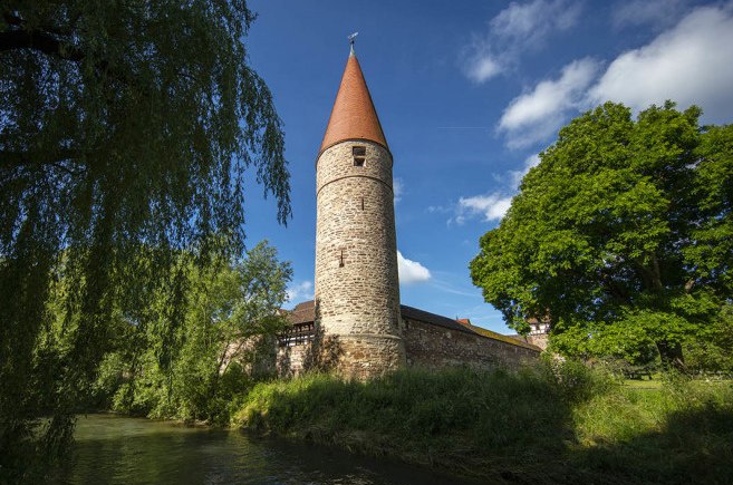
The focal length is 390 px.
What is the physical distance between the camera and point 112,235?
4.67 m

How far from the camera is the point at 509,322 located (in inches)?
543

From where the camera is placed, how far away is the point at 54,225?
185 inches

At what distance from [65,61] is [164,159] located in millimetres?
1544

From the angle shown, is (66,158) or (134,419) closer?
(66,158)

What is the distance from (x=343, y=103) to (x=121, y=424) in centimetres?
1641

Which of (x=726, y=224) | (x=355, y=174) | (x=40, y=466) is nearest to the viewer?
(x=40, y=466)

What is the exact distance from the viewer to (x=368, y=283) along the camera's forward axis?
1481 centimetres

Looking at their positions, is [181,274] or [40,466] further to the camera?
[181,274]

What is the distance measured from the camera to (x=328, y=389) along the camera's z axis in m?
12.3

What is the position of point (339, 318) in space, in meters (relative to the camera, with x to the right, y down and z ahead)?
(-0.99, 2.78, 14.42)

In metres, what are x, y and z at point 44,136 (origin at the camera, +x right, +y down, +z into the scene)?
(-3.42, -1.12, 4.12)

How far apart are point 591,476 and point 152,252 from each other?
295 inches

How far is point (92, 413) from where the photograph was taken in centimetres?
1989

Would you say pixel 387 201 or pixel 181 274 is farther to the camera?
pixel 387 201

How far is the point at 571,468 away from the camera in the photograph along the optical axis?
265 inches

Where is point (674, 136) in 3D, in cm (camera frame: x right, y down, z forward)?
(874, -301, 1129)

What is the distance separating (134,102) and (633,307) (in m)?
13.1

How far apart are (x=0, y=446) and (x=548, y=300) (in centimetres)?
1290

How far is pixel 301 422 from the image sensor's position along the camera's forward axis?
1202 centimetres

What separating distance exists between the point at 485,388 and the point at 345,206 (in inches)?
343

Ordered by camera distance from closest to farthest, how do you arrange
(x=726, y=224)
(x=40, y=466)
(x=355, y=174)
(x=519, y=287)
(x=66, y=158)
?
1. (x=40, y=466)
2. (x=66, y=158)
3. (x=726, y=224)
4. (x=519, y=287)
5. (x=355, y=174)

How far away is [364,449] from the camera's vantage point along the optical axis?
969cm
